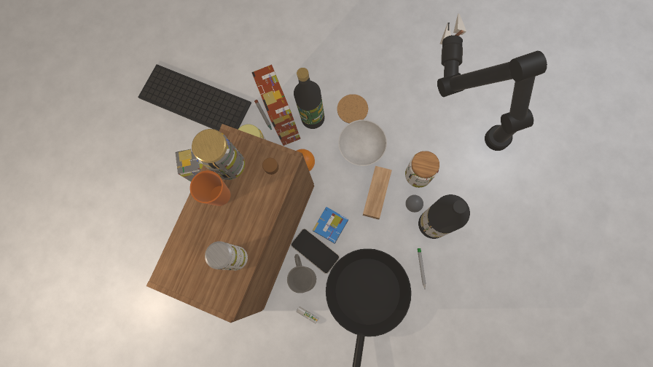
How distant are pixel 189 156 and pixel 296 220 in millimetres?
348

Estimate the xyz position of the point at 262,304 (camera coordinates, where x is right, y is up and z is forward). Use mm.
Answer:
(-179, -334, 1151)

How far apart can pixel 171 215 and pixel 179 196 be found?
0.063m

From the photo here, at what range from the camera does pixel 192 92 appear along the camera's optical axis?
1363 millimetres

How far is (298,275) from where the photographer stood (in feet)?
4.022

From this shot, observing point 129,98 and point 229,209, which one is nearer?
point 229,209

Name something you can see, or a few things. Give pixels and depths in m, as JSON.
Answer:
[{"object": "mug", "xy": [301, 277], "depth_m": 1.224}, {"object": "keyboard", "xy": [194, 99], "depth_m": 1.360}, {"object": "ball", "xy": [414, 203], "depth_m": 1.207}, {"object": "pen", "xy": [421, 267], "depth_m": 1.206}]

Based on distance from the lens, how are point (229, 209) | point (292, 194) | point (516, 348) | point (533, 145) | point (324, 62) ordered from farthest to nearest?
point (324, 62) → point (533, 145) → point (516, 348) → point (292, 194) → point (229, 209)

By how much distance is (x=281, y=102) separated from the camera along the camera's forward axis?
1.120 metres

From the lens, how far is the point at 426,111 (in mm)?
1321

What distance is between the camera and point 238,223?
3.091 ft

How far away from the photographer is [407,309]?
1.149 metres

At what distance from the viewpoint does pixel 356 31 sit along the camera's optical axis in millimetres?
1398

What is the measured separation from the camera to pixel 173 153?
1.337 metres

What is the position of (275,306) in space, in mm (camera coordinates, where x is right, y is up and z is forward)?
(-148, -361, 1214)

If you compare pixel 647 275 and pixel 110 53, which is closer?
pixel 647 275

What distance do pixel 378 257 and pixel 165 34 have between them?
3.424ft

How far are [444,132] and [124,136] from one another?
40.76 inches
